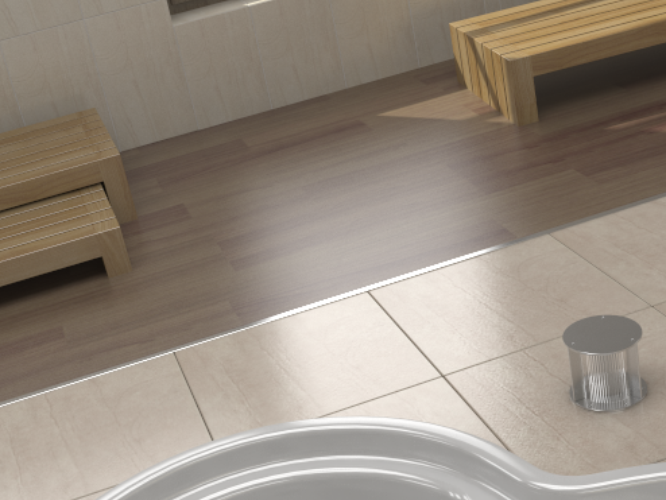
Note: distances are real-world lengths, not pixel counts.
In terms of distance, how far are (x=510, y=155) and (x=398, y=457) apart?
1.50m

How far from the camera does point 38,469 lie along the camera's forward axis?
2492 millimetres

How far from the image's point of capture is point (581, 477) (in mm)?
2090

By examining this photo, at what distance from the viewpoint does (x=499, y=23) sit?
418cm

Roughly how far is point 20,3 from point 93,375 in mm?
1811

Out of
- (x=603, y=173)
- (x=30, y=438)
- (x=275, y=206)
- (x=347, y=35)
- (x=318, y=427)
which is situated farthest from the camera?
(x=347, y=35)

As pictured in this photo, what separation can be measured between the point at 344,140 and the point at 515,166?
0.72m

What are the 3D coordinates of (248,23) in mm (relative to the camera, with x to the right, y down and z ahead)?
(-309, -830, 4396)

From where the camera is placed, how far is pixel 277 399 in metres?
2.57

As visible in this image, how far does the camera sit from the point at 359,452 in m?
2.40

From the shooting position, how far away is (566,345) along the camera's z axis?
2292 mm

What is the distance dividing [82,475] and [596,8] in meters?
2.54

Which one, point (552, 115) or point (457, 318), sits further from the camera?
point (552, 115)

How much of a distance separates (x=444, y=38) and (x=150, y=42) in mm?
1143

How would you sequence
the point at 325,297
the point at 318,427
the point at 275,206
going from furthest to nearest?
1. the point at 275,206
2. the point at 325,297
3. the point at 318,427

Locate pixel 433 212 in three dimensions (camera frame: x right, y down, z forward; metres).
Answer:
(0.28, -0.10, 3.34)

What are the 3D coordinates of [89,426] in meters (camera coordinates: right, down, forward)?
(-0.54, 0.39, 2.62)

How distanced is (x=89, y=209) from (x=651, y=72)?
1948mm

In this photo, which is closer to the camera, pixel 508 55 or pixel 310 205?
pixel 310 205

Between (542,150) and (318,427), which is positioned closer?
(318,427)

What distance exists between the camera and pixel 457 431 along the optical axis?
7.52 feet

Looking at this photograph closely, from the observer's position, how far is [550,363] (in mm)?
2495

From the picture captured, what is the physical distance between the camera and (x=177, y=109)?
442 cm
